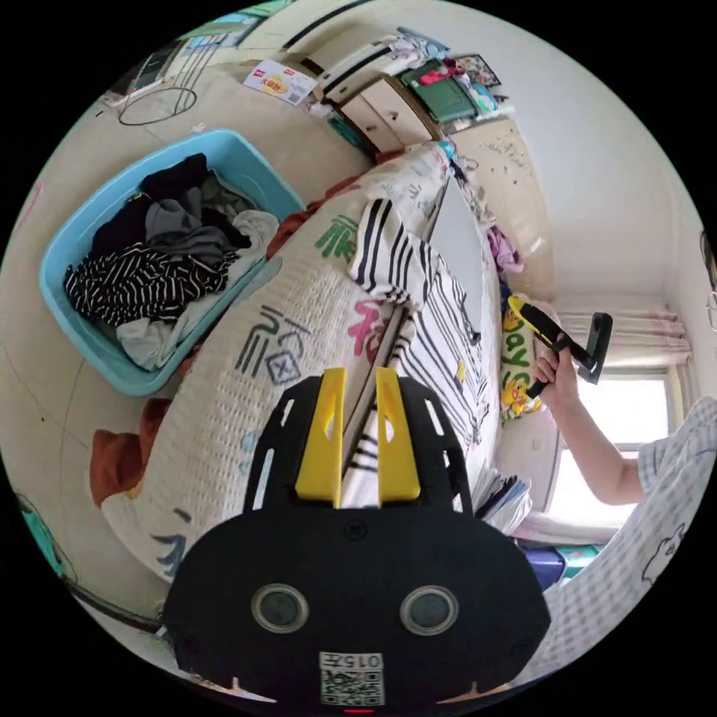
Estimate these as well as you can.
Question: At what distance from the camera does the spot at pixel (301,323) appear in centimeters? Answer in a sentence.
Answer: The camera depth at the spot at pixel (301,323) is 19.6 cm.

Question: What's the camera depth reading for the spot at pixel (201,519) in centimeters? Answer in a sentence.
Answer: The camera depth at the spot at pixel (201,519) is 11.2 cm.

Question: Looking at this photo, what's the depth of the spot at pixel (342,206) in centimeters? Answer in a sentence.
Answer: The spot at pixel (342,206) appears at a camera distance of 26.6 cm.

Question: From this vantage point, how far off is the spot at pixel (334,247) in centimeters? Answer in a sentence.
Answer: From the lens, the spot at pixel (334,247) is about 23.2 cm away.

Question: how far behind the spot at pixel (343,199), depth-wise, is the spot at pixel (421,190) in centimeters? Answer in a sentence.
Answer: The range offset of the spot at pixel (421,190) beyond the spot at pixel (343,199) is 15.4 cm.

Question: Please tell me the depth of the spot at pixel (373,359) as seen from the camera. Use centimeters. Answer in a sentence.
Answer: In this image, the depth of the spot at pixel (373,359) is roughly 26.0 cm.

